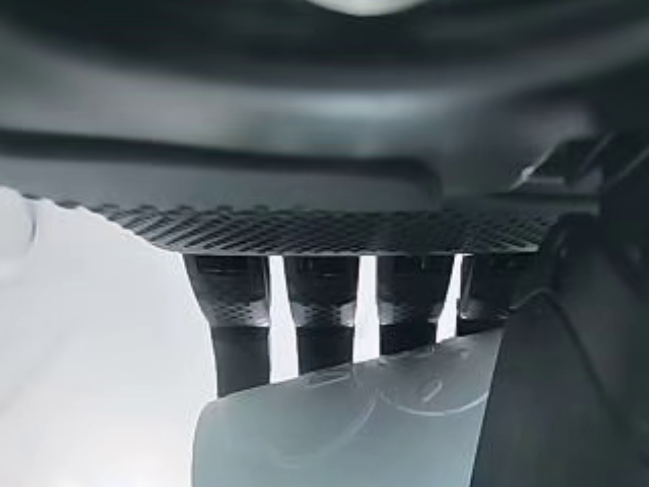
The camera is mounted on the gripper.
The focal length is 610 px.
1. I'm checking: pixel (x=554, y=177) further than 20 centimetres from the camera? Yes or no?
No.
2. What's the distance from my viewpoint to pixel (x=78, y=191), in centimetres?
I'd estimate 7.6 centimetres.
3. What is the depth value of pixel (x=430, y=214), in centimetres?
Approximately 7.7 centimetres.
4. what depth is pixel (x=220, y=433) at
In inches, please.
About 4.4 inches from the camera.
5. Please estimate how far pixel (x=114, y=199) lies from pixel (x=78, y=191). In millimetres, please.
They're about 4 millimetres apart.
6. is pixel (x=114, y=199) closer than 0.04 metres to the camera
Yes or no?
No.
